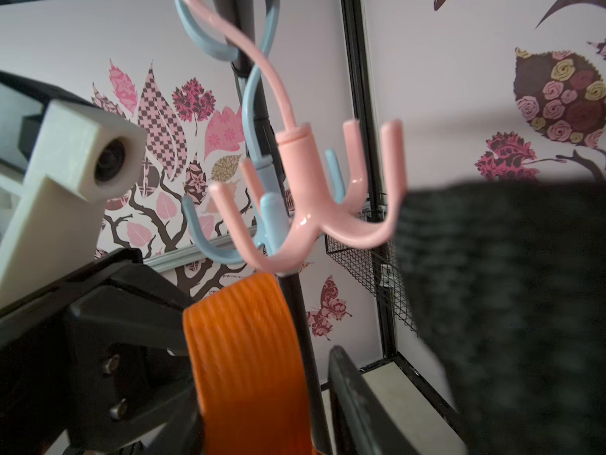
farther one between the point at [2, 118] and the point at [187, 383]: the point at [187, 383]
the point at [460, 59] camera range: 399 mm
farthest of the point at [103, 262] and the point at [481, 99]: the point at [481, 99]
